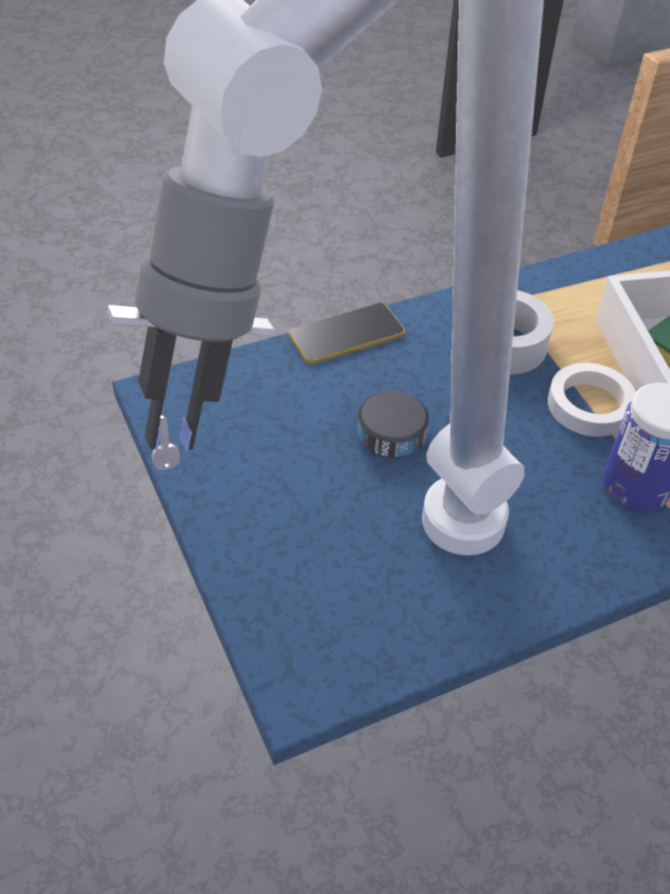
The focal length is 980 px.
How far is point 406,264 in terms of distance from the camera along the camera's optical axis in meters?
2.671

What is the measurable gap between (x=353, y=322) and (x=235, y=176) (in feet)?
2.313

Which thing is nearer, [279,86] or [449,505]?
[279,86]

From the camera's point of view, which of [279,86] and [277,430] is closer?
[279,86]

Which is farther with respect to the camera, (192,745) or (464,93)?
(192,745)

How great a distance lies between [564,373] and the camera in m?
1.246

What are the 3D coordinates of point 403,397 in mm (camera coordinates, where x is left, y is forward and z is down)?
(-83, 1194, -60)

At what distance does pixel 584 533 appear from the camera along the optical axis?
1.107 meters

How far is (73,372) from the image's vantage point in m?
2.356

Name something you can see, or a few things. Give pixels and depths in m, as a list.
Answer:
- phone (345,333): 1.309 m
- key (165,450): 0.747 m

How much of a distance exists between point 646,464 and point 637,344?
224 mm

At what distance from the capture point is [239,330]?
675 mm

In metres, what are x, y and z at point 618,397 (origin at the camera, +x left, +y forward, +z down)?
(-0.359, 1.246, -0.062)

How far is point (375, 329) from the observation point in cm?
131.5

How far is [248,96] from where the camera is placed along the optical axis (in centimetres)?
58.5

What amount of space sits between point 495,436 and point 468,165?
319mm

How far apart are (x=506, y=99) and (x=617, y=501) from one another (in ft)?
1.963

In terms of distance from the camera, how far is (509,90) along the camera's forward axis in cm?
66.2
